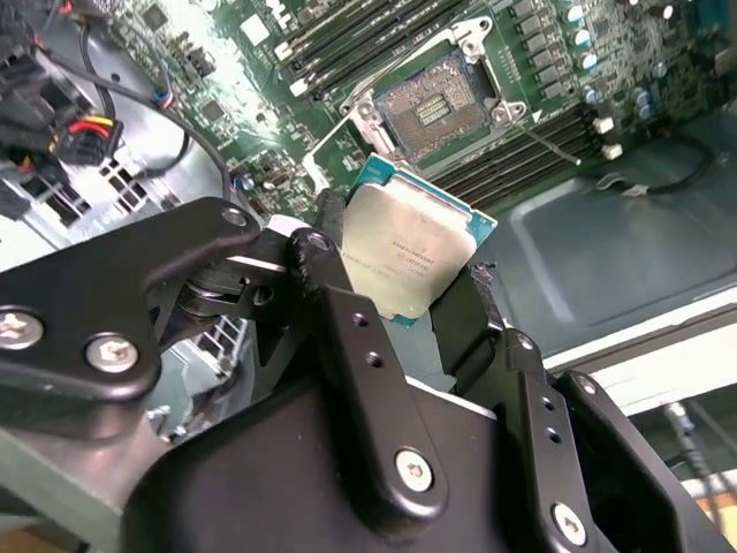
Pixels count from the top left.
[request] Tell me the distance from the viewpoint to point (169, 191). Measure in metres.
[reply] That's 0.341 metres.
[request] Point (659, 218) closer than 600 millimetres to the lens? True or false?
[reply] true
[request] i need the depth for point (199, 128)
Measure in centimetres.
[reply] It's about 30.0 centimetres away.
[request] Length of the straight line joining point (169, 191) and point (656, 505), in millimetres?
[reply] Somewhere around 344 millimetres.
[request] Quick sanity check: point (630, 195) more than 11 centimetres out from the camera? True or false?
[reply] true
